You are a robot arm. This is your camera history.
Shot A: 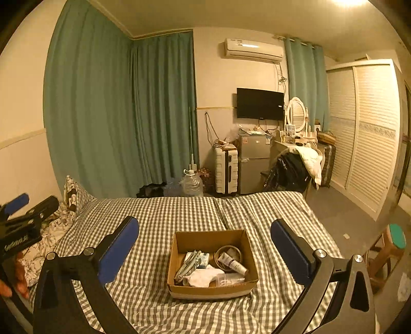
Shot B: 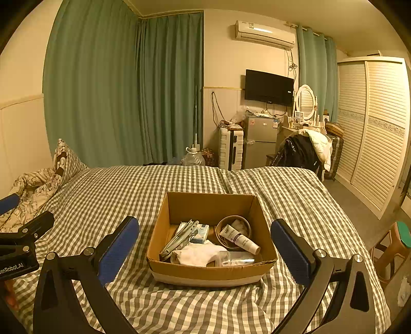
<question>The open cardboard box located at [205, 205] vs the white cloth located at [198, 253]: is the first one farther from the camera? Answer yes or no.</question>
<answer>yes</answer>
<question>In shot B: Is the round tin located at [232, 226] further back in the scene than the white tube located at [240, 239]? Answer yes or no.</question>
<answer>yes</answer>
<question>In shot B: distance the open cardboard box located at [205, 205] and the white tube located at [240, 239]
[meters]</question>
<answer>0.115 meters</answer>
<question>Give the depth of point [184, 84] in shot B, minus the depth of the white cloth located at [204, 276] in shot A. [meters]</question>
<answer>1.579 meters</answer>
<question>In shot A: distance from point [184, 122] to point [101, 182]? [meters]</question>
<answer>1.381 meters</answer>
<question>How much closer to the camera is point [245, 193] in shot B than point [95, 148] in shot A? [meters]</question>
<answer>0.649 meters</answer>
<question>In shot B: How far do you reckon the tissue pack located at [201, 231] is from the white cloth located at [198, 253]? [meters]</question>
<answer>0.077 meters</answer>
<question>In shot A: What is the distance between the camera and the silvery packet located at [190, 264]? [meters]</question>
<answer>0.380 meters</answer>
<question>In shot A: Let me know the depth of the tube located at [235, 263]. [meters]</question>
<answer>0.384 meters</answer>
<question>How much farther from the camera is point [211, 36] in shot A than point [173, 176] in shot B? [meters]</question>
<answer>1.065 meters</answer>
